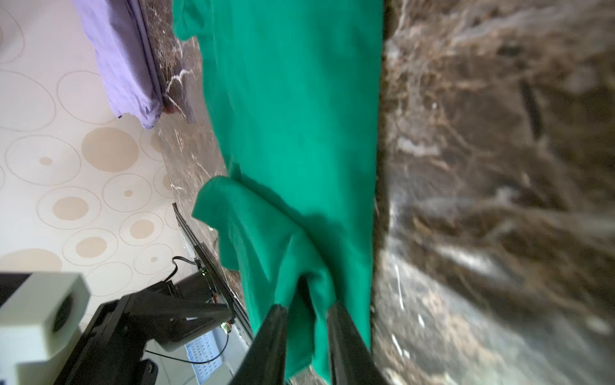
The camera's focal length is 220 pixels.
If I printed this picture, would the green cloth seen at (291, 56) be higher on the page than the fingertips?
Yes.
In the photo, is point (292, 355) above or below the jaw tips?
Point (292, 355) appears below the jaw tips in the photo.
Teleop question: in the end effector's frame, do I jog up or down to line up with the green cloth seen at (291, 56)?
The gripper should go up.
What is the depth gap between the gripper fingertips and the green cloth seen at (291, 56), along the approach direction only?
Around 46 millimetres forward.
